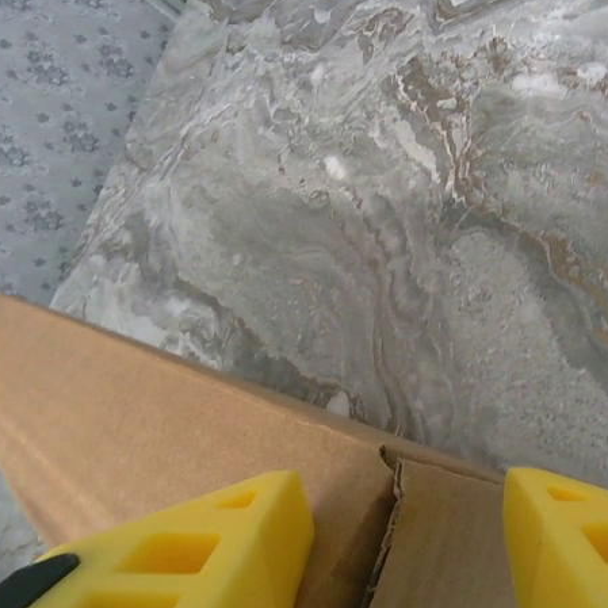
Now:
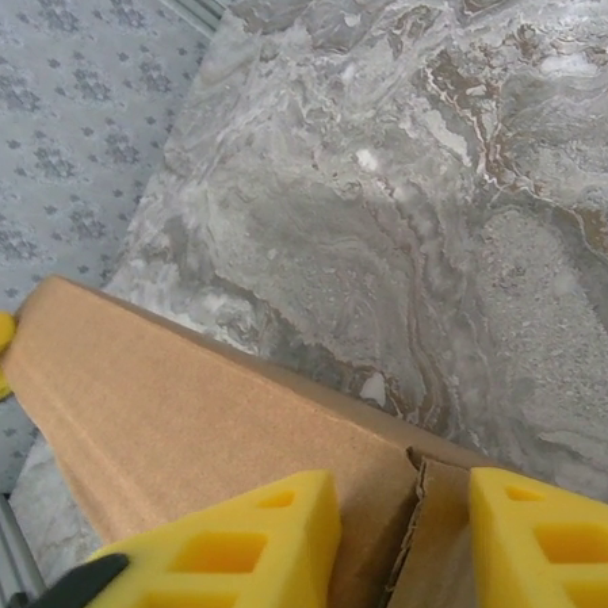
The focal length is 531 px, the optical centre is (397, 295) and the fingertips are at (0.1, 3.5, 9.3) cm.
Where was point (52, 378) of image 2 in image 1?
[1, 400]
